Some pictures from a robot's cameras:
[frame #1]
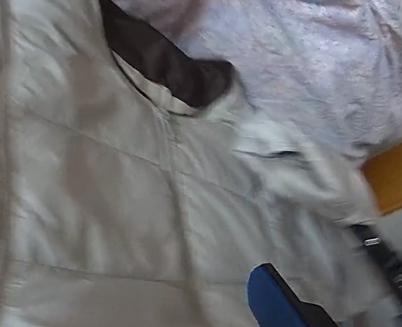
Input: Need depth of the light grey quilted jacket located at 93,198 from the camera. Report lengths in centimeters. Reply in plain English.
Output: 19.9 centimetres or so.
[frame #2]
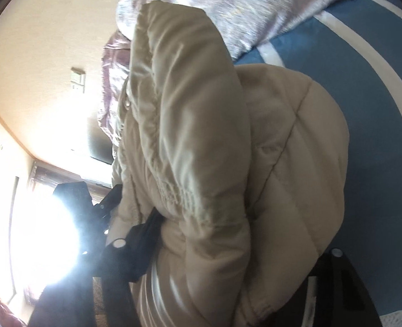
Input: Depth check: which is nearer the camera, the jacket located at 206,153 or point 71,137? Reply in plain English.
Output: The jacket located at 206,153 is nearer.
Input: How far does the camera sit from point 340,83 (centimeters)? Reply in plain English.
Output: That's 11.5 centimetres.
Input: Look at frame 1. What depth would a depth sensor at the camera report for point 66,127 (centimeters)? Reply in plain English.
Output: The camera is 20.5 centimetres from point 66,127.
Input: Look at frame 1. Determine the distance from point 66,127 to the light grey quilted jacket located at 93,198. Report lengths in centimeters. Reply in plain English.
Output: Around 4.8 centimetres.
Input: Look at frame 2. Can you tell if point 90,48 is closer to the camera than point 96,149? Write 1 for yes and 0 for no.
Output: 1
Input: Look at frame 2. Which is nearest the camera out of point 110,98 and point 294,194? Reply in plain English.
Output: Point 294,194 is closest.
